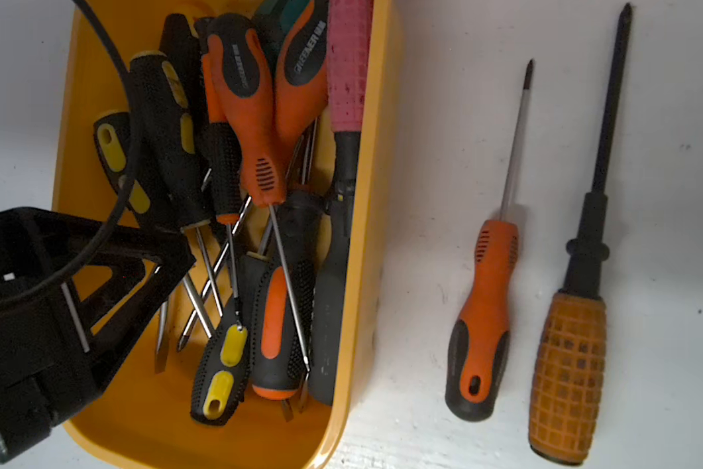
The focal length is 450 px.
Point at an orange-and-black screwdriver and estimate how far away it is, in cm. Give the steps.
Location: (568, 361)
Edges: (556, 461), (620, 14)
Apparent size = √((620 - 556)² + (461 - 14)²) = 452 px
Real size ≈ 18.2 cm
Depth = focal length × real size / apparent size = 450 × 18.2 / 452 = 18.1 cm
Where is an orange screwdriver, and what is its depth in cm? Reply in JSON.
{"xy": [480, 334], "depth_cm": 19.2}
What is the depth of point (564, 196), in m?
0.20
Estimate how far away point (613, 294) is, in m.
0.20
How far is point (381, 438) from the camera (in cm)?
22.8
